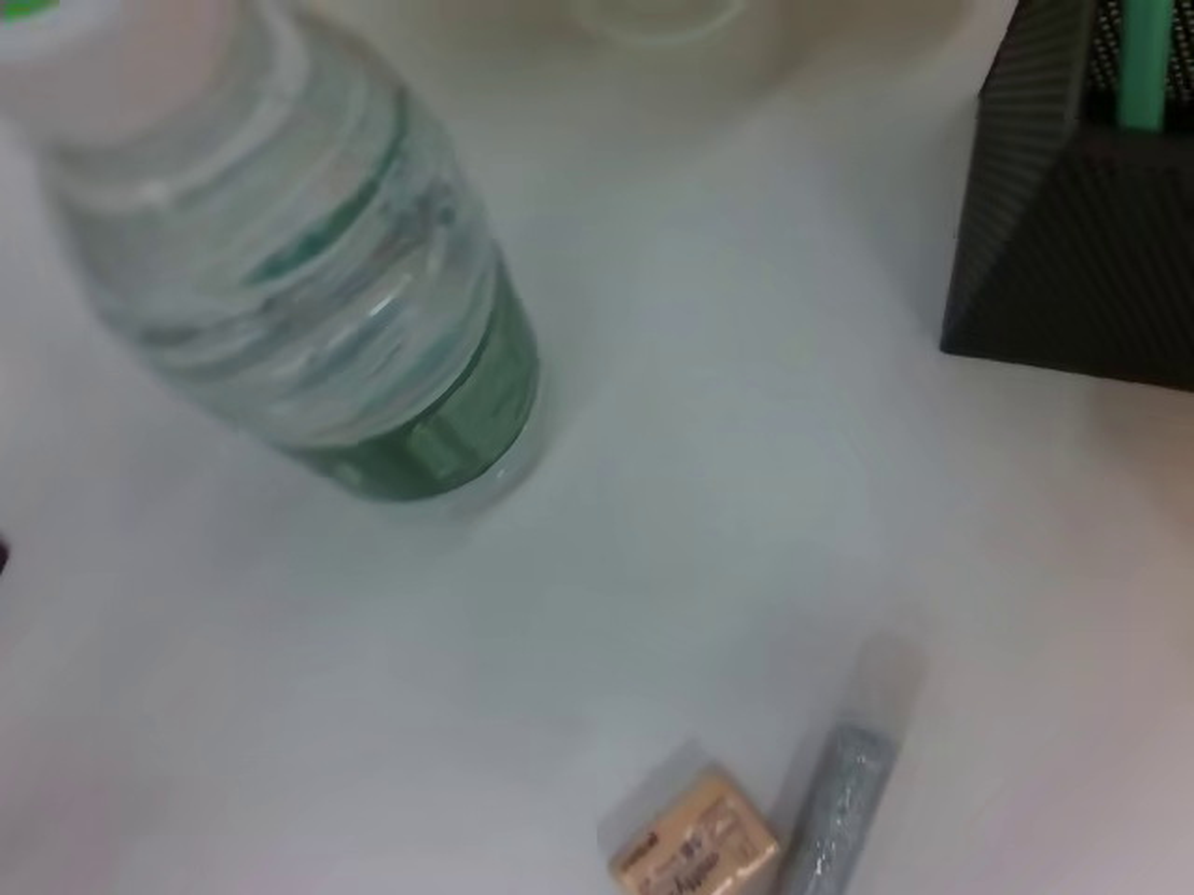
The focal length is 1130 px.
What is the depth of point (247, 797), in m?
0.260
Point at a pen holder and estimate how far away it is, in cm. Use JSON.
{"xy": [1075, 237], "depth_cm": 20.1}
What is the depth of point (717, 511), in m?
0.267
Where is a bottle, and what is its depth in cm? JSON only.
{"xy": [271, 219], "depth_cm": 14.4}
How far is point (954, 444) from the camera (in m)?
0.267
